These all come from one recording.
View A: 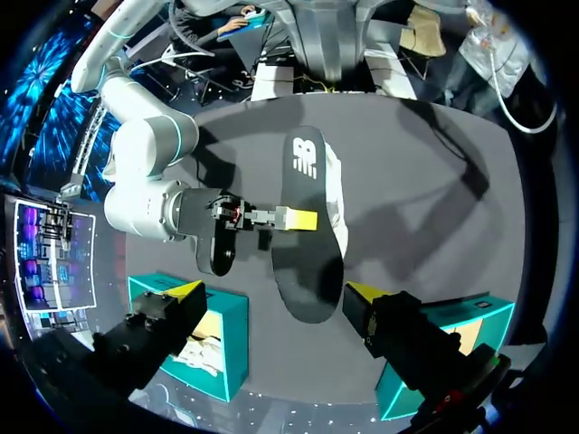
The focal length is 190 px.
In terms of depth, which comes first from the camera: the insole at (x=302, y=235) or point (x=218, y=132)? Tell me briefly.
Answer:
The insole at (x=302, y=235), by the look of it.
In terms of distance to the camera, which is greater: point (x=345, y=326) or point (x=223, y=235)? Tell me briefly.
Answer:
I'd go with point (x=345, y=326).
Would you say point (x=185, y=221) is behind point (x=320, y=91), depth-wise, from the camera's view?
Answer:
No
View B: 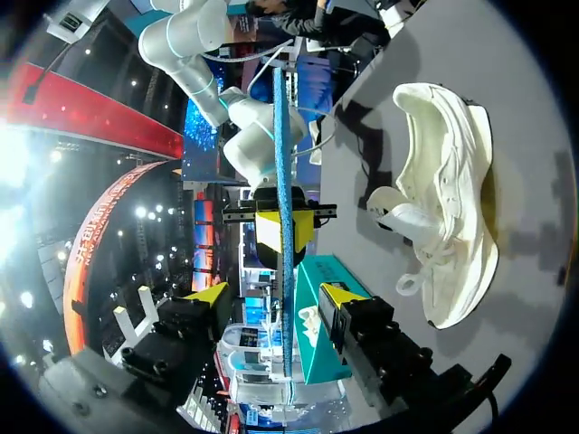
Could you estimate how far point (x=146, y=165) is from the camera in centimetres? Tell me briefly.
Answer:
381.4 centimeters, roughly.
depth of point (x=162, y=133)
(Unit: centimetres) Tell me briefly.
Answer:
Roughly 382.2 centimeters.
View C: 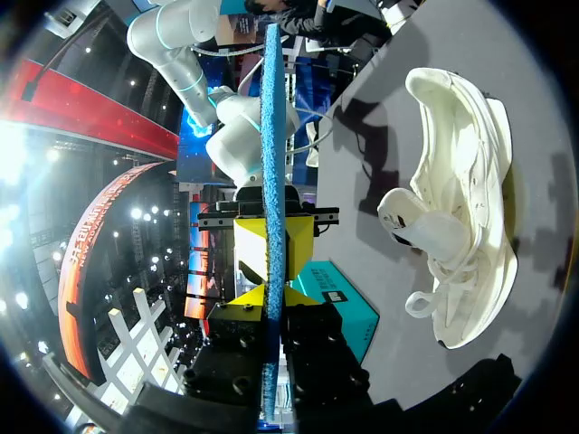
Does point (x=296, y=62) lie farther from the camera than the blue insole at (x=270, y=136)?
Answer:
Yes
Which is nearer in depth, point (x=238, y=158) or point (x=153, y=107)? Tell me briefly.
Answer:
Point (x=238, y=158) is nearer.
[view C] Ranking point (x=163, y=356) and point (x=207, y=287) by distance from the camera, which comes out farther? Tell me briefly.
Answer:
I think point (x=207, y=287).
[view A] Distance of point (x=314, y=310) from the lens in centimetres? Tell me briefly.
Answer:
Roughly 21.7 centimeters from the viewpoint.
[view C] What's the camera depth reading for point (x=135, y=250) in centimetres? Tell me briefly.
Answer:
Maybe 402.8 centimeters.
